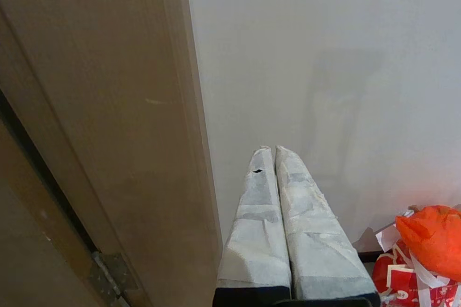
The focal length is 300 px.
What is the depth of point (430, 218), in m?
0.745
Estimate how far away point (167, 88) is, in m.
0.397
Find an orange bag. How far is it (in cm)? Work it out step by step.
Location: (445, 239)
Endpoints: (437, 205), (454, 280)
Span in pixels = sqrt((454 - 437)^2 + (280 - 205)^2) = 77 px
Actual span: about 19.0 cm
Depth = focal length * actual span / span in pixels = 300 * 19.0 / 77 = 74.0 cm
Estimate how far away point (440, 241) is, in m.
0.680
